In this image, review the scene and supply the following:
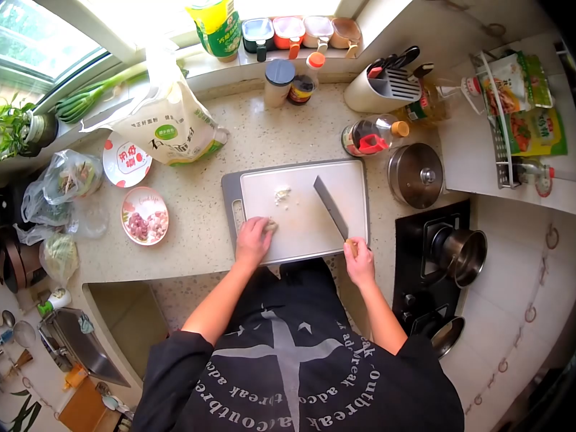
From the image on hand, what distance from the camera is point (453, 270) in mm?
580

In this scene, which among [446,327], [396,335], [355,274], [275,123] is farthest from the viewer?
[446,327]

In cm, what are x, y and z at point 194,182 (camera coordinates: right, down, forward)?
(-27.5, -10.0, 61.0)

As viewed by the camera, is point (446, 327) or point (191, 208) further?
point (446, 327)

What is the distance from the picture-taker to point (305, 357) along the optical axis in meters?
0.295

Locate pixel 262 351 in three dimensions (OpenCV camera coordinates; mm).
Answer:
(-36, 216, 305)

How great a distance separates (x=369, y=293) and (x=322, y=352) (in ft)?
0.781

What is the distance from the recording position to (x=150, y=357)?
28.8cm

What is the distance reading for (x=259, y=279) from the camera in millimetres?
703

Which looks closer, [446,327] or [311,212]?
[311,212]

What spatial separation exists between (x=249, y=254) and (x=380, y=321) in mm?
361

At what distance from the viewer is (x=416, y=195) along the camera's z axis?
2.259 ft

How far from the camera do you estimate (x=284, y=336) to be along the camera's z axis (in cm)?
36.5

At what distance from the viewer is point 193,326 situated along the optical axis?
36.6cm

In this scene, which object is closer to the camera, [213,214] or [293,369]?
[293,369]

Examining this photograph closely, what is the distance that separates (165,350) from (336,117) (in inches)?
28.83

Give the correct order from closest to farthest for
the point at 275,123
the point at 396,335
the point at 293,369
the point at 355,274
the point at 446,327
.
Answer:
the point at 293,369 < the point at 396,335 < the point at 355,274 < the point at 275,123 < the point at 446,327

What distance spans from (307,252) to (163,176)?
1.640 ft

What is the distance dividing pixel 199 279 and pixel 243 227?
1.110 m

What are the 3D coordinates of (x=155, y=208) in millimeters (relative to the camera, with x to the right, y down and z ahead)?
(-407, -22, 598)

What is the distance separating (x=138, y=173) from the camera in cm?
56.1

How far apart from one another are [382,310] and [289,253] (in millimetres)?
318

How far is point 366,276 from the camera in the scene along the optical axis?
1.703 feet
